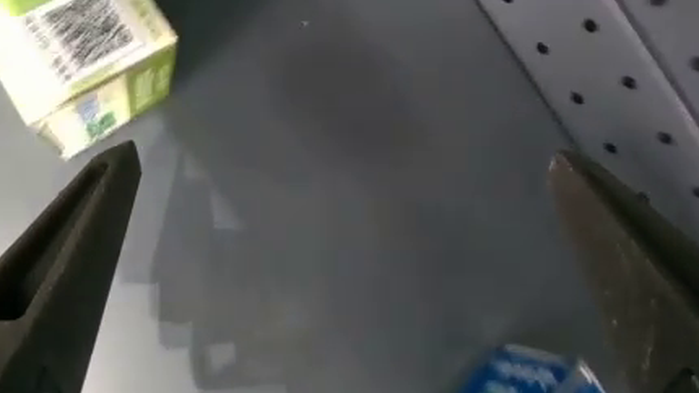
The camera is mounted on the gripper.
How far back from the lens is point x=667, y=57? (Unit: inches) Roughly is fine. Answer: 7
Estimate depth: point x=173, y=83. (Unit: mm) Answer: 180
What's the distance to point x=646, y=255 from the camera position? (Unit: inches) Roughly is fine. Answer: 4
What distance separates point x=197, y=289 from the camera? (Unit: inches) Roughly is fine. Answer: 7
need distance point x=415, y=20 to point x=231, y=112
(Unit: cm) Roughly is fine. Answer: 8
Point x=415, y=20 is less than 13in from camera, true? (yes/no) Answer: yes
